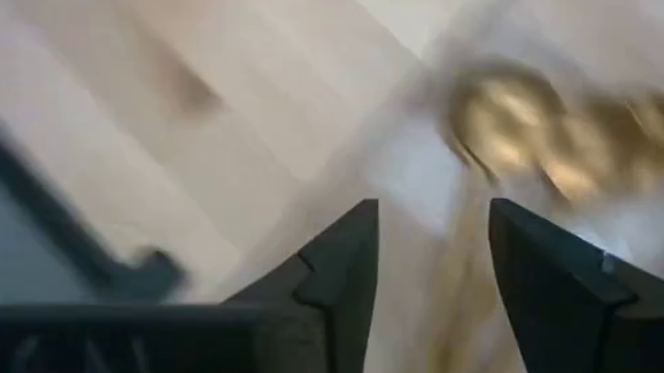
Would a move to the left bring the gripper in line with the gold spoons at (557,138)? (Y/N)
N
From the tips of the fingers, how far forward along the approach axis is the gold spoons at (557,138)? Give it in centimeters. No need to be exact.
13 cm
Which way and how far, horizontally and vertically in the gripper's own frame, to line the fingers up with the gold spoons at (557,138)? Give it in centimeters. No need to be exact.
8 cm right / 3 cm down
